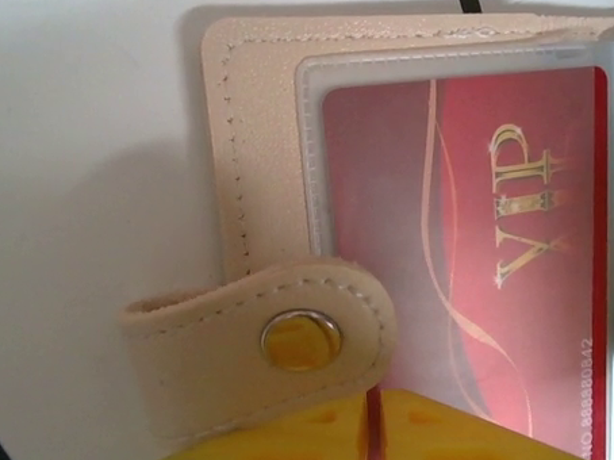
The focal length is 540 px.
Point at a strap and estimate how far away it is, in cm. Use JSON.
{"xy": [300, 337], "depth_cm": 7.9}
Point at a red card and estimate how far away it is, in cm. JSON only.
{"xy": [463, 242], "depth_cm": 9.5}
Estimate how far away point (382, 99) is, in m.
0.089
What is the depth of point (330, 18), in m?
0.086
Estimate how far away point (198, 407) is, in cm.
7.9
